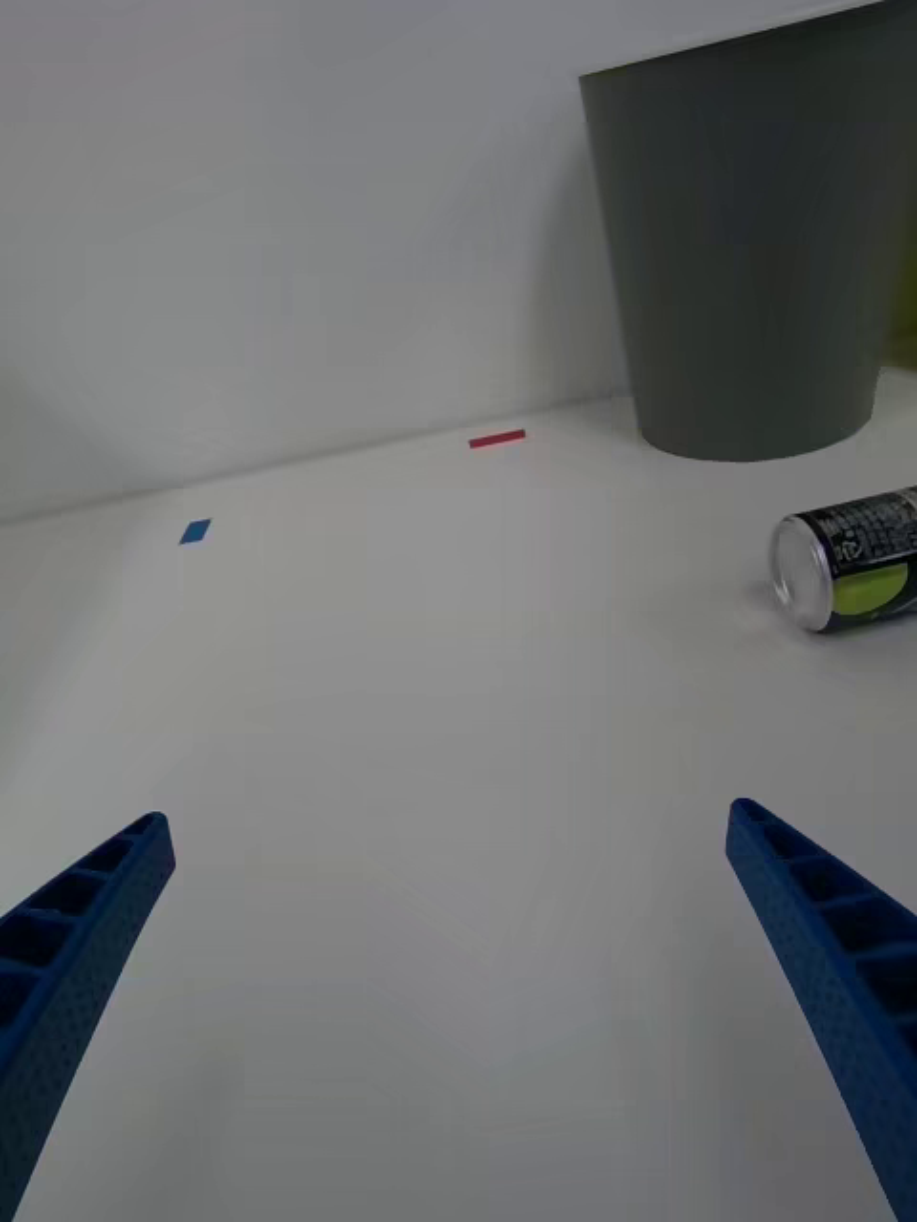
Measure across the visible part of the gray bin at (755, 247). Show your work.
True span ≈ 23.1 cm
Opposite edges: (747, 36), (813, 451)
Apparent span = √((813 - 747)² + (451 - 36)²) = 420 px
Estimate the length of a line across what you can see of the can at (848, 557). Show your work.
True span ≈ 5.4 cm
Opposite edges: (836, 504), (865, 625)
Apparent span = √((865 - 836)² + (625 - 504)²) = 124 px
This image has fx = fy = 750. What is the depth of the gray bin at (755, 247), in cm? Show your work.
Depth = focal length · true span / apparent span = 750 · 23.1 / 420 = 41.2 cm
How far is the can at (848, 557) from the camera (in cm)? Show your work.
Depth = focal length · true span / apparent span = 750 · 5.4 / 124 = 32.7 cm
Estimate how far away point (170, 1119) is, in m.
0.207
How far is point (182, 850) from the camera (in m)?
0.298
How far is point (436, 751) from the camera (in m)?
0.320
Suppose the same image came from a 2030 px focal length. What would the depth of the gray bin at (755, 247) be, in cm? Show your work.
Depth = focal length · true span / apparent span = 2030 · 23.1 / 420 = 111.7 cm
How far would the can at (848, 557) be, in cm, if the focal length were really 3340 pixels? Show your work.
Depth = focal length · true span / apparent span = 3340 · 5.4 / 124 = 145.5 cm
